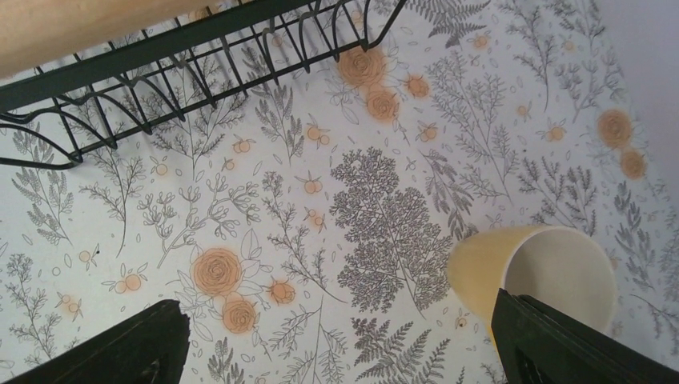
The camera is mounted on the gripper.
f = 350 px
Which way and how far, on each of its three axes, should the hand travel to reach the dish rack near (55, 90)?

Left by 12.1 centimetres, up by 5.1 centimetres, forward by 6.9 centimetres

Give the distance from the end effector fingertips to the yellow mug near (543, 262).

22.9 centimetres

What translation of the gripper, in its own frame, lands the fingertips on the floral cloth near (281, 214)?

Left by 5.8 centimetres, down by 6.9 centimetres, forward by 18.5 centimetres

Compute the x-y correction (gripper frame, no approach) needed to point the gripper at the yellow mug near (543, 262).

Right by 15.0 centimetres, down by 8.8 centimetres

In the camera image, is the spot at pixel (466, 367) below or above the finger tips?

Below

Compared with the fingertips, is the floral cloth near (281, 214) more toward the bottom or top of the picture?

Top

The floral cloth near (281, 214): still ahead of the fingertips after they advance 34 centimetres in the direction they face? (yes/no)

No

